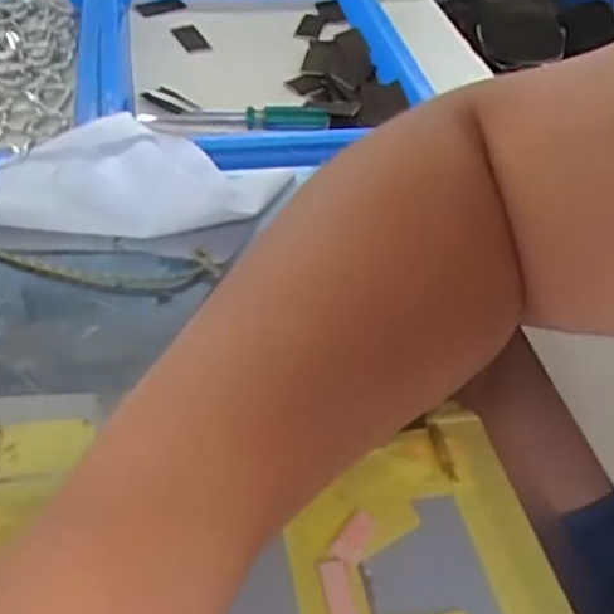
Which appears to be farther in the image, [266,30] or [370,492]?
[266,30]

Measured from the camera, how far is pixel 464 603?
0.840ft

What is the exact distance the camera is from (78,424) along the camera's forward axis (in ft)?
0.956

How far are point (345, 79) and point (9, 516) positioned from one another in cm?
38.3

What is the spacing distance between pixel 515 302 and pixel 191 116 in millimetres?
280

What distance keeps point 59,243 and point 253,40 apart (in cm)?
28.7

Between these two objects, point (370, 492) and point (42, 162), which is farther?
point (42, 162)

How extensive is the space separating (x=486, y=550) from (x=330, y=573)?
61 millimetres

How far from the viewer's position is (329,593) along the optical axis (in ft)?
0.827

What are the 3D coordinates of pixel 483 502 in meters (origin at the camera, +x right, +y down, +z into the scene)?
(0.070, 0.078, 0.284)

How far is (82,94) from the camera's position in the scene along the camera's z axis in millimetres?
479

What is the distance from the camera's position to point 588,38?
878 millimetres

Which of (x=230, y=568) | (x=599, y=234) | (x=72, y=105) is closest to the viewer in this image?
(x=230, y=568)

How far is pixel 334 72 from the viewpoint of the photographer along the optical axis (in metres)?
0.526

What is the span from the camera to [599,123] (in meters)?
0.271

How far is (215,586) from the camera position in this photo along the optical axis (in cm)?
16.5

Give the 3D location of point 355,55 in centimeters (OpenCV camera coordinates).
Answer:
(3.8, -19.6, 55.3)

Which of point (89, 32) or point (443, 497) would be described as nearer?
point (443, 497)

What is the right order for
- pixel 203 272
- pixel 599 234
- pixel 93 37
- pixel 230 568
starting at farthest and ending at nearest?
pixel 93 37 > pixel 203 272 > pixel 599 234 > pixel 230 568

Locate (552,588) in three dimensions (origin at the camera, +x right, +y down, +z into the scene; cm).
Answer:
(9.1, 10.4, 26.3)

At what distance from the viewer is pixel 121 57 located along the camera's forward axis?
1.680 ft

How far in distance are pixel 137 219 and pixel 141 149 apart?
0.041 m
